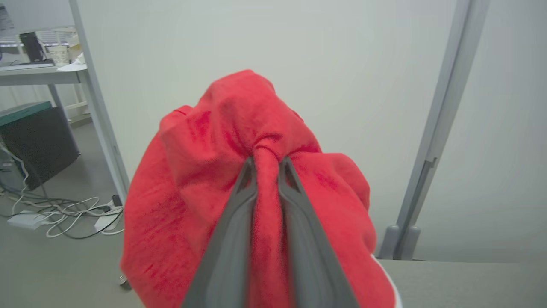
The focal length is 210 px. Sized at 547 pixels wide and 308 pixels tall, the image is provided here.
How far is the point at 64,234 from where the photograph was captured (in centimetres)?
98.5

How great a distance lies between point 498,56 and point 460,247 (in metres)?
0.648

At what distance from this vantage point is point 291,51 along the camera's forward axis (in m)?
0.516

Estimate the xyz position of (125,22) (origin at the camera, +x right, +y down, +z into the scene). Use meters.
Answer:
(-0.382, -0.329, 0.522)

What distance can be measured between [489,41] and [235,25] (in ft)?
1.960

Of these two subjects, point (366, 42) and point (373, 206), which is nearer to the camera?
point (366, 42)

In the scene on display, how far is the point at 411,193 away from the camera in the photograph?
65.2 cm

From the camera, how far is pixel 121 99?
62.1 cm

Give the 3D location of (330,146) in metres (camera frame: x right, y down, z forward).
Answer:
(0.168, -0.005, 0.612)

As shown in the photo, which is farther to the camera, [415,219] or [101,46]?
[415,219]

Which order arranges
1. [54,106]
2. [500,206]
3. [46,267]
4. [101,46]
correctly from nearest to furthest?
[101,46] → [500,206] → [46,267] → [54,106]

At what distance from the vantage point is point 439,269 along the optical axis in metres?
0.428

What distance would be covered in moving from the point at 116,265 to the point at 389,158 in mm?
1111

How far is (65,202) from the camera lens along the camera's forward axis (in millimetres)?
1175

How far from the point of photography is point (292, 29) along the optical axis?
1.620ft

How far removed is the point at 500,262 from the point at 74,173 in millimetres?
2404

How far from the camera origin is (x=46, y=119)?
4.501ft
